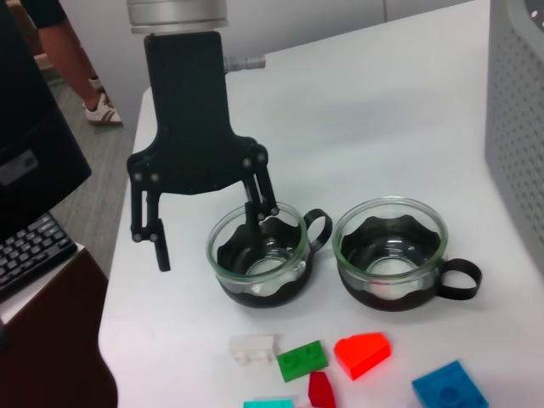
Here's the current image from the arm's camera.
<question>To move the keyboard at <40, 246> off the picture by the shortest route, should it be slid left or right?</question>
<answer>Left.</answer>
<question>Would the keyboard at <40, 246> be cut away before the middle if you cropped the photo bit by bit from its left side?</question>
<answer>Yes.</answer>
